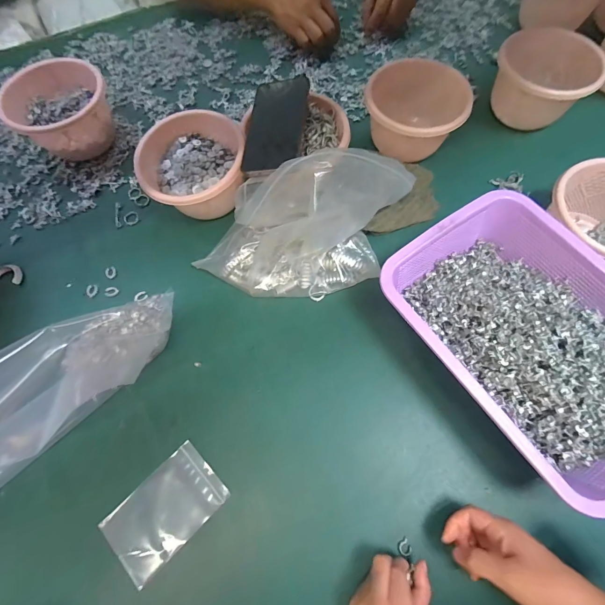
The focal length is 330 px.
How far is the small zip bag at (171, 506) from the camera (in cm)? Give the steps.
Endpoints: (118, 558), (211, 468)
Physical size ≈ 14.3 cm
Apparent size = √((211 − 118)² + (558 − 468)²) = 129 px
Depth = focal length × physical size ÷ apparent size = 330 × 14.3 ÷ 129 = 36.6 cm
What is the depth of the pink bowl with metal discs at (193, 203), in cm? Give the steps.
Endpoints: (133, 162), (242, 162)
Physical size ≈ 15.7 cm
Apparent size = 242 − 133 = 109 px
Depth = focal length × physical size ÷ apparent size = 330 × 15.7 ÷ 109 = 47.5 cm
